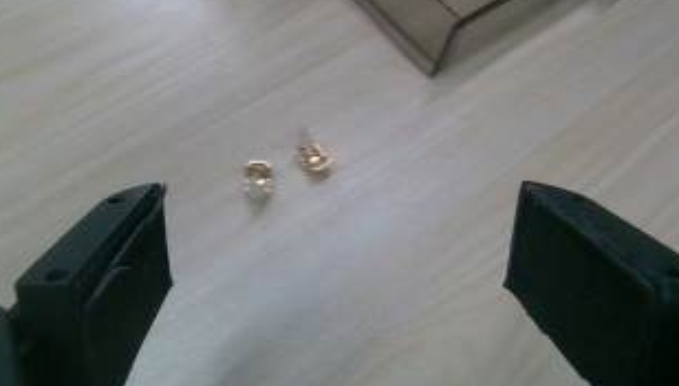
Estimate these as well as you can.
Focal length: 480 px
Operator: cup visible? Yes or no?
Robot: No
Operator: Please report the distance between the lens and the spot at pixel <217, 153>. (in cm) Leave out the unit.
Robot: 17.8
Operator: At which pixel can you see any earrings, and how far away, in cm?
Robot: <256, 186>, 17.0 centimeters
